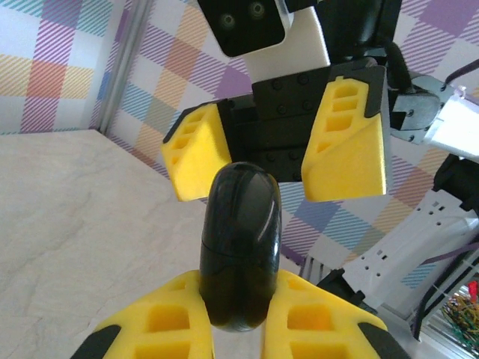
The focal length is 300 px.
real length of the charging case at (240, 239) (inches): 1.7
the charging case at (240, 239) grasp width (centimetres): 2.0
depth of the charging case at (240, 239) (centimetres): 6.8
